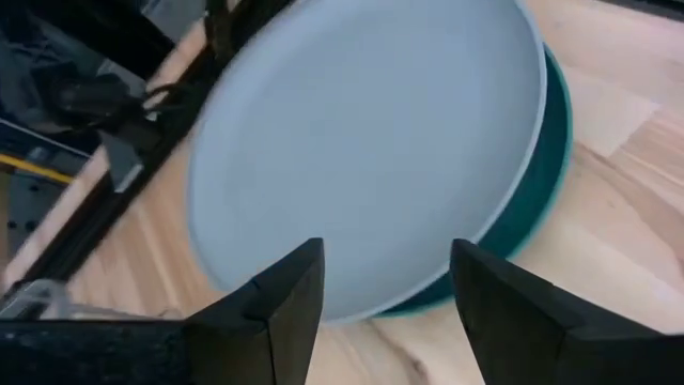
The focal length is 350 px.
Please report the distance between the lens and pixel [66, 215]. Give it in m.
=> 0.555m, roughly.
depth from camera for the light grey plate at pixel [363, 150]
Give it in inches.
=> Maybe 10.4in.
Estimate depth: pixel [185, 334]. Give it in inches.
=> 1.4in.
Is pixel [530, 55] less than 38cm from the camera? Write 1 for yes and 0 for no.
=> 1
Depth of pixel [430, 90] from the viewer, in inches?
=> Somewhere near 9.8in.
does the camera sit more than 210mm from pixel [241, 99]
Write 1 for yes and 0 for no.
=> 1
